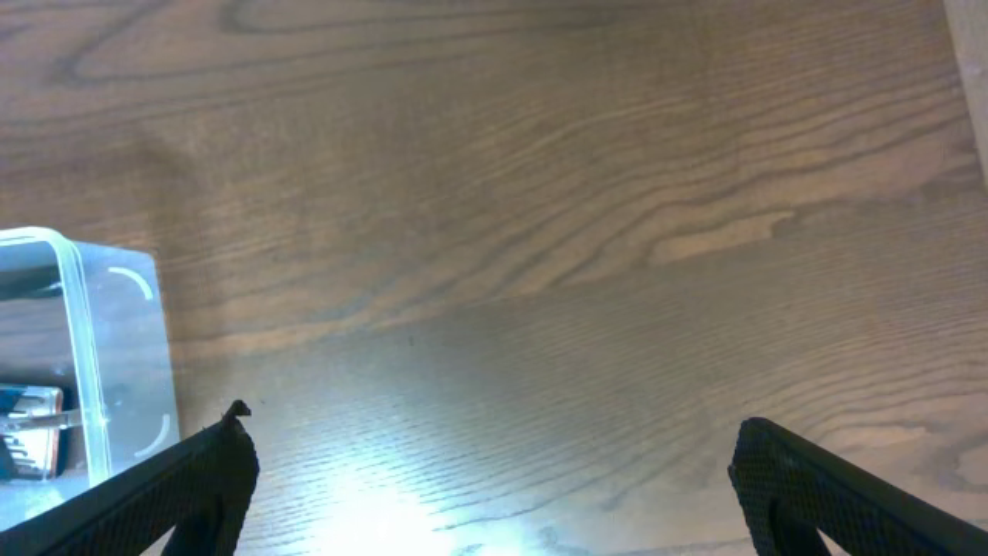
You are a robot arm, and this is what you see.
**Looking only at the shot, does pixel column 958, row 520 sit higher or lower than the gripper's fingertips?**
Pixel column 958, row 520 is lower in the shot.

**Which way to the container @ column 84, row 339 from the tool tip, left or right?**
Looks like left.

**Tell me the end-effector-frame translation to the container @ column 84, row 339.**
It's 23.7 cm left, 8.2 cm down and 17.4 cm forward.

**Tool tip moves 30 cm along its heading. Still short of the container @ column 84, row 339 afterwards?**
no

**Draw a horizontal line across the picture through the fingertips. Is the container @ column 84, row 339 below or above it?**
In the picture, the container @ column 84, row 339 is above the fingertips.

